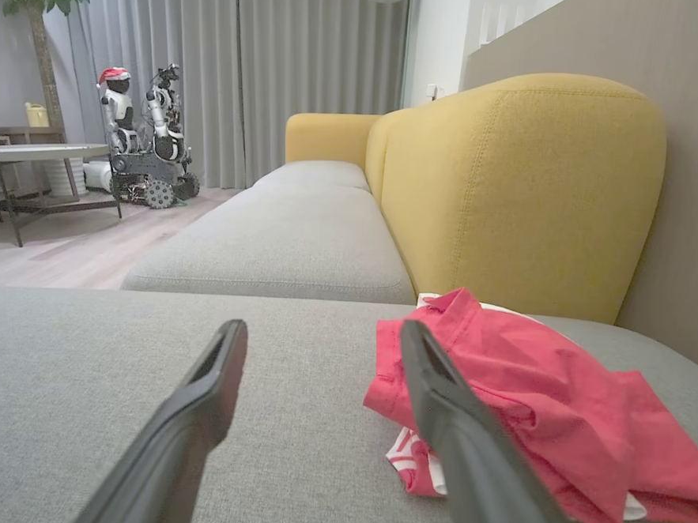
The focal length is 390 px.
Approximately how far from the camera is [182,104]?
353.1 cm

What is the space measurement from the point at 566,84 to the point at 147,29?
3.87 meters

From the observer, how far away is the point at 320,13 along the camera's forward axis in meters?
3.37

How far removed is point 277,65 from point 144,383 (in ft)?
11.99

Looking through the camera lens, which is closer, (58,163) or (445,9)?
(445,9)

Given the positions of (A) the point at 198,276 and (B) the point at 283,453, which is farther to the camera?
(A) the point at 198,276

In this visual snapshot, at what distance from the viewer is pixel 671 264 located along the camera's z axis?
0.59m

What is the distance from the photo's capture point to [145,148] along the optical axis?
3244mm

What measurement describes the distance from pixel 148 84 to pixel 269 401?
157.59 inches

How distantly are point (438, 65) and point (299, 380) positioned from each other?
7.400 ft

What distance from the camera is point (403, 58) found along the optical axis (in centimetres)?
346.3

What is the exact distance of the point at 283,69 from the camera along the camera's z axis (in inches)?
137.08

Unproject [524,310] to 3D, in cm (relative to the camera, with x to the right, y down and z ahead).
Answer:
(28.3, 8.1, 64.7)

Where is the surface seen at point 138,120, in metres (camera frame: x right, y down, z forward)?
(-1.907, -1.281, 3.519)

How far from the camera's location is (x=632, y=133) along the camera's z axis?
0.57m

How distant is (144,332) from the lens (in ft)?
1.30

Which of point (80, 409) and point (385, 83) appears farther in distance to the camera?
point (385, 83)

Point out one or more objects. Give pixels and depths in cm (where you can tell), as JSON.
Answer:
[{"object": "table", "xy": [25, 161]}, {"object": "yellow backrest", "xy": [522, 188], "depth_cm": 58.7}]
